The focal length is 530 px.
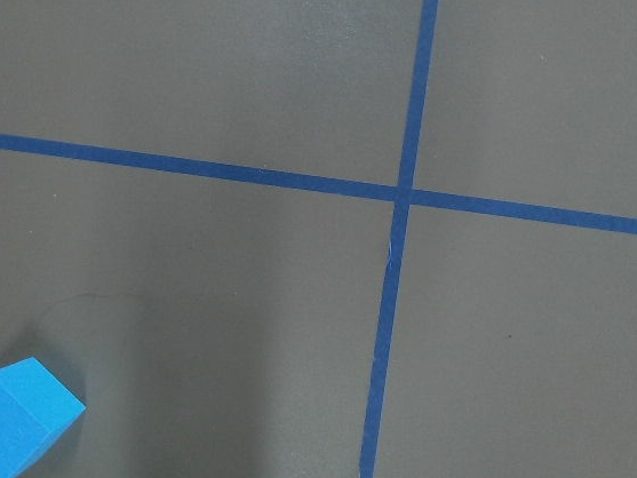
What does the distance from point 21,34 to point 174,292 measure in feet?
0.672

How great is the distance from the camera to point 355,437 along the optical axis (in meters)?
0.351

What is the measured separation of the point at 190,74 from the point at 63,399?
22.9cm

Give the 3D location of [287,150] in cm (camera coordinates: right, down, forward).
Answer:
(-2.1, -6.0, 35.4)

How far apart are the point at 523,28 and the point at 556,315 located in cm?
19.3

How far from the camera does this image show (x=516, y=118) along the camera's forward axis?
1.172ft

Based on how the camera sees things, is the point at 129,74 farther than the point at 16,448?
Yes

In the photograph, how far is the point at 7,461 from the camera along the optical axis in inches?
11.70

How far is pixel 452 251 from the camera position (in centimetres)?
35.5

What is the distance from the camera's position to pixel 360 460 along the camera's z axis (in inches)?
13.81

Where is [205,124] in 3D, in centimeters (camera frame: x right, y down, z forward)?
(-7.6, -7.8, 35.3)

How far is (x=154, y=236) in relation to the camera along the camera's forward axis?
1.152ft

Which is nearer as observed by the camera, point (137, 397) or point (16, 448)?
point (16, 448)

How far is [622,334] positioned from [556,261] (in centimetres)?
6.5

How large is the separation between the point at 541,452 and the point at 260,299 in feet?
0.695

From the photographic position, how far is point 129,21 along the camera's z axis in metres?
0.354

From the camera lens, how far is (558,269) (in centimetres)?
35.6

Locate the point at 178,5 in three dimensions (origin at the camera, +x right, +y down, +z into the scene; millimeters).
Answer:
(-95, -159, 355)

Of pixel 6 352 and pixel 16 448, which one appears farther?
pixel 6 352

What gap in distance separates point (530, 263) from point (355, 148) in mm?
140

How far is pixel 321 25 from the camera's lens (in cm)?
35.6
